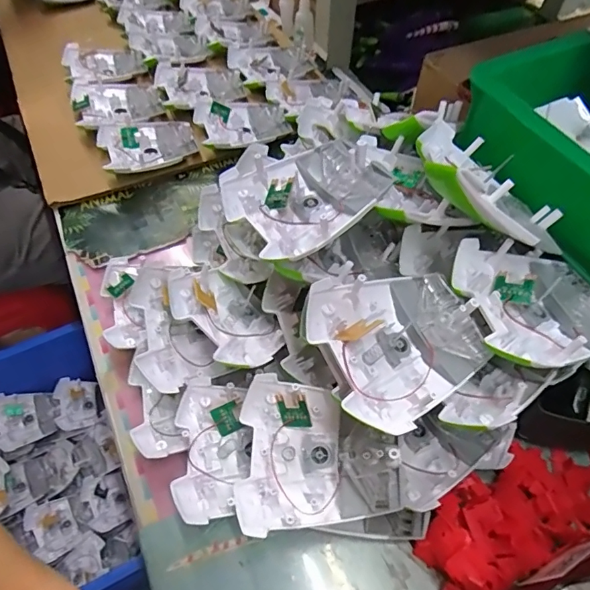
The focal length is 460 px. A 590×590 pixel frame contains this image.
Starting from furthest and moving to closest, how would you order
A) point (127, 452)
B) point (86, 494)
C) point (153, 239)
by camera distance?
point (86, 494)
point (153, 239)
point (127, 452)

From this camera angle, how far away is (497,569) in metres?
0.29

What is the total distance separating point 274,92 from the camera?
609mm

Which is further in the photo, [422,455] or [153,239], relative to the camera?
[153,239]

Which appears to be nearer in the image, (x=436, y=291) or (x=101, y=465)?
(x=436, y=291)

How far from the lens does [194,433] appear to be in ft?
1.10

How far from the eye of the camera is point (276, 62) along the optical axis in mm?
672

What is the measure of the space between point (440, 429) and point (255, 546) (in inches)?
6.22

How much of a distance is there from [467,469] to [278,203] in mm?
228

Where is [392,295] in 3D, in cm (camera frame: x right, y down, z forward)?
(6.6, 0.1, 31.3)

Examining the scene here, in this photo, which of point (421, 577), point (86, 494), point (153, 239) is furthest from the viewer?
point (86, 494)

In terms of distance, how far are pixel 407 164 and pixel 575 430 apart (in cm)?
24.4

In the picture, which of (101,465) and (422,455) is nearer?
(422,455)

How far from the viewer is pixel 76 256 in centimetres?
47.5

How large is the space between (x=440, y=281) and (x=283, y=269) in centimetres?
10.6

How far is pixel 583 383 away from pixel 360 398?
0.18m

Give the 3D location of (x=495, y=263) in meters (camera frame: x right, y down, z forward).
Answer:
(0.138, -0.021, 0.320)

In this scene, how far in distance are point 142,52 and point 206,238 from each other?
371mm

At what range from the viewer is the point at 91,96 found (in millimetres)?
612

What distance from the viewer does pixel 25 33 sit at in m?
0.76

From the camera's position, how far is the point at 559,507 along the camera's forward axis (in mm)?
310

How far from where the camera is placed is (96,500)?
2.510 feet

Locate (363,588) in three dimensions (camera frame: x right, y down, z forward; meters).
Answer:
(0.046, 0.199, 0.301)
